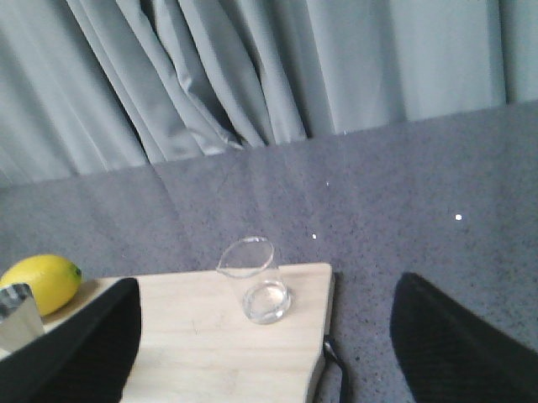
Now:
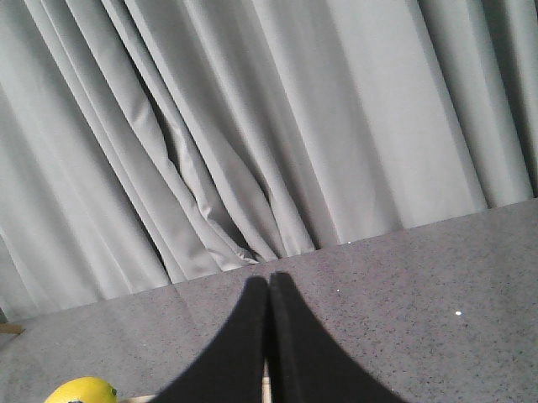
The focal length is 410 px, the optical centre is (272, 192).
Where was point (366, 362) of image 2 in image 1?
[350, 261]
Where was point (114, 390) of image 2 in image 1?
[78, 270]
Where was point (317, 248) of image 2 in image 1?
[309, 136]
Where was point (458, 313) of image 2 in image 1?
[458, 217]
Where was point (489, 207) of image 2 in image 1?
[508, 102]
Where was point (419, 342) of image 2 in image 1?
[411, 244]
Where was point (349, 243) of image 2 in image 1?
[345, 133]
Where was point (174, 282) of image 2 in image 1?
[152, 162]
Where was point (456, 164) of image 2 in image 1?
[483, 48]
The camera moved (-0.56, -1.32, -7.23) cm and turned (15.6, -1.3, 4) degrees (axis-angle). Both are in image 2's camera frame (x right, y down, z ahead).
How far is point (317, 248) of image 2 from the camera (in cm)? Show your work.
In image 1: (309, 136)
Lens distortion: small
With the camera's turn undone = (309, 136) rotated by (-15.6, 1.3, -4) degrees = (318, 245)
Disparity in y = 245 - 248 = -3 px, too small to triangulate
Estimated depth ≈ 77.7 cm
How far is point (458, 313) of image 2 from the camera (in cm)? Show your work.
In image 1: (458, 217)
Lens distortion: small
With the camera's turn undone = (458, 217) rotated by (-15.6, 1.3, -4) degrees = (485, 320)
Disparity in x = 485 - 458 = 27 px
Pixels from centre = 485 - 272 = 213 px
Depth = (focal length × move right - pixels from centre × move ahead) / disparity = (410 × (-0.56) - 213 × (-7.23)) / 27 = (-229.6 - (-1539.99)) / 27 = 1310.39 / 27 = 48.5 cm
